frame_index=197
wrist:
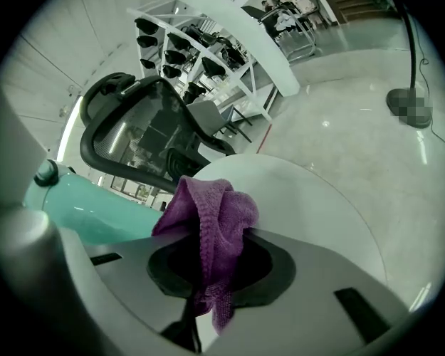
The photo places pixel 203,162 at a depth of 19 inches.
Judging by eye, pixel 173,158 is 18 inches from the camera.
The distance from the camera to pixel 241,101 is 64 inches.
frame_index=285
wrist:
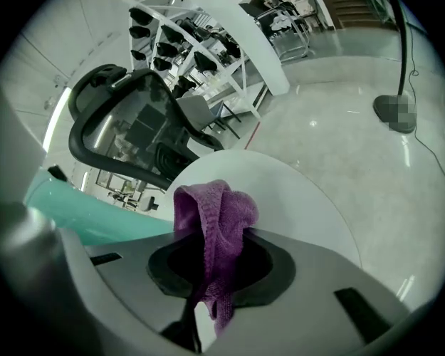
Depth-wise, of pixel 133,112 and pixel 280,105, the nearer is pixel 133,112.
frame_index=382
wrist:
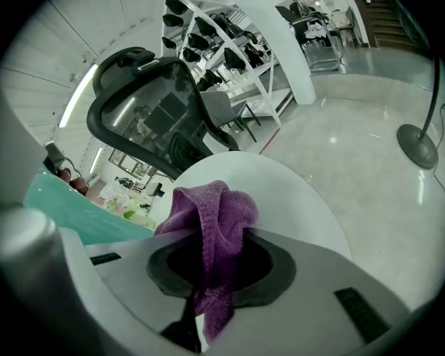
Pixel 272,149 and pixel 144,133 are 42 inches apart.
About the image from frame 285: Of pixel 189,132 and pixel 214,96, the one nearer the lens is pixel 189,132.
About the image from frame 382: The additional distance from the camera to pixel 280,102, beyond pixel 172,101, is 26 inches.
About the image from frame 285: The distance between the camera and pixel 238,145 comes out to 49 inches.
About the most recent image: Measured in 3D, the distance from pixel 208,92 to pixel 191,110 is 18 inches.
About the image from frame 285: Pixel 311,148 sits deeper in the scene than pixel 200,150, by 7 inches.
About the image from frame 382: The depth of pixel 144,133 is 13 inches.
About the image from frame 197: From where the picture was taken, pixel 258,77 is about 46 inches away.
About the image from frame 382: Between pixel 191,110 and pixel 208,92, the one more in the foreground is pixel 191,110.
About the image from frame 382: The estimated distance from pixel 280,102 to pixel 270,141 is 22 inches.
